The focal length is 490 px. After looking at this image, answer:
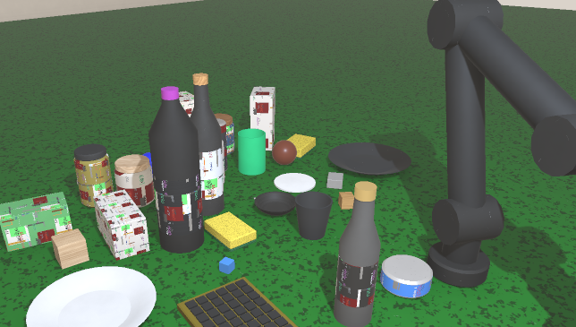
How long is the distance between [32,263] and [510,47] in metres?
0.88

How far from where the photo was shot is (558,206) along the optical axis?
1143 mm

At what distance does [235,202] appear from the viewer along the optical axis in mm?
1118

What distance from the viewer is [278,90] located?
2.00 meters

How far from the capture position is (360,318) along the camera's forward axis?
0.75m

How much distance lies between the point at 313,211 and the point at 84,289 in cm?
43.6

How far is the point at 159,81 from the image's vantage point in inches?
83.07

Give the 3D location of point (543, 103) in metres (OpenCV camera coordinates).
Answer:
(0.339, -0.079, 0.678)

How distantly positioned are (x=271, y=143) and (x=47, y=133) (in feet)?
2.36

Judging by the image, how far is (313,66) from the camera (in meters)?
2.39

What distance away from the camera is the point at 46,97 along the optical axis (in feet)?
6.12

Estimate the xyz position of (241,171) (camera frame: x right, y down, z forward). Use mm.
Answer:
(-120, 21, 1262)

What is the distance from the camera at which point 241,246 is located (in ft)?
3.11

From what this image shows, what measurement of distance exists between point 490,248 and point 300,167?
0.52 m

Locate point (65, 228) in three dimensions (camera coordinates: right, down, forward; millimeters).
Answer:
(-447, 129, 953)

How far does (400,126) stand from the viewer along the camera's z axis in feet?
5.31

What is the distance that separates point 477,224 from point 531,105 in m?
0.22

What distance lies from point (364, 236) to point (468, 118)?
276 mm
